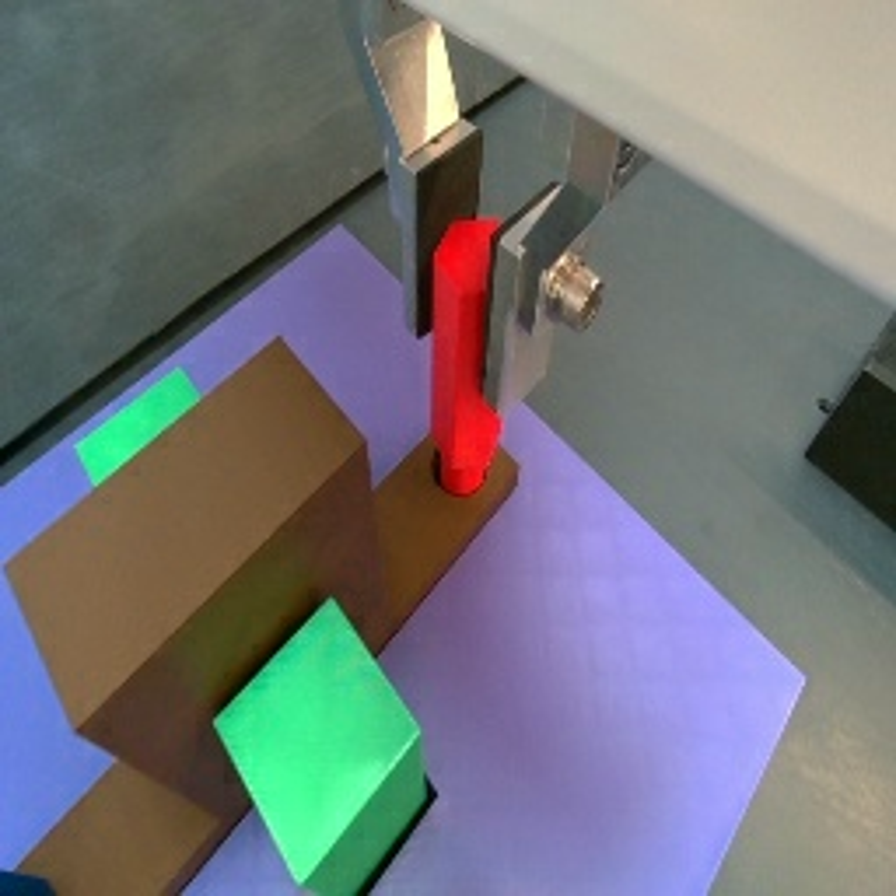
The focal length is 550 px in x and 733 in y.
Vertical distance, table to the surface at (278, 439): 13.3 centimeters
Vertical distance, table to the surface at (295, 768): 10.8 centimeters
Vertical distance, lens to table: 22.1 centimeters
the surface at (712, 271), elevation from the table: 0.0 centimeters
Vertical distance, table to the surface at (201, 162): 4.3 centimeters
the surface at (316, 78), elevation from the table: 4.7 centimeters
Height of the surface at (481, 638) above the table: 5.4 centimeters
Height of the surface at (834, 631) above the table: 0.0 centimeters
